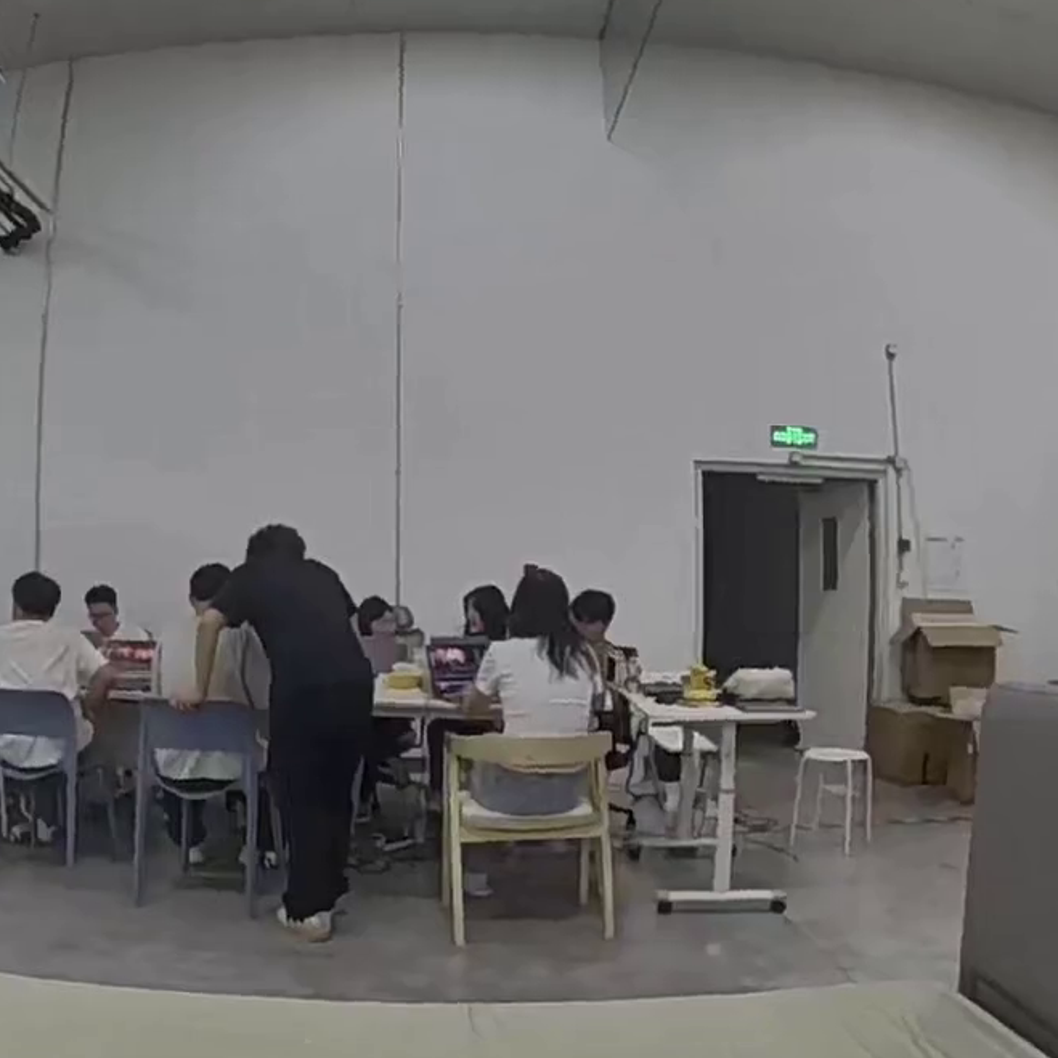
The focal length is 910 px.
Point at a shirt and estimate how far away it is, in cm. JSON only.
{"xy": [294, 609], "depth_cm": 305.5}
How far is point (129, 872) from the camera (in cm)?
363.1
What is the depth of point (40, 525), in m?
6.069
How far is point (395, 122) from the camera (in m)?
5.960
